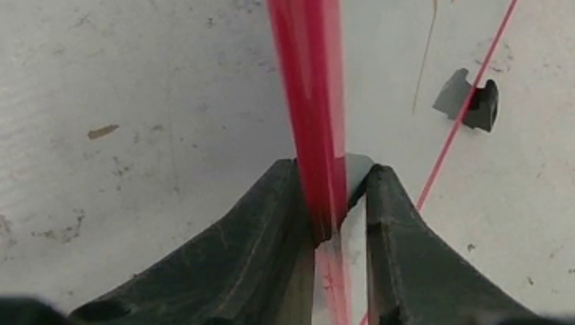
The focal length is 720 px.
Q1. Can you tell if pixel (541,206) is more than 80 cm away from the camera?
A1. No.

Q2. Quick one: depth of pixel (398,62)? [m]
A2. Approximately 0.359 m.

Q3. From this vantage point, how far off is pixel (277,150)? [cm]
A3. 32.3 cm or so.

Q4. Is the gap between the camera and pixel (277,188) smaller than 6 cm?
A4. No.

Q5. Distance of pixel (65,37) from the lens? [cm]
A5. Maybe 29.4 cm.

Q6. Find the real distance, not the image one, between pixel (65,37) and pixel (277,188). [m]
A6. Looks like 0.198 m.

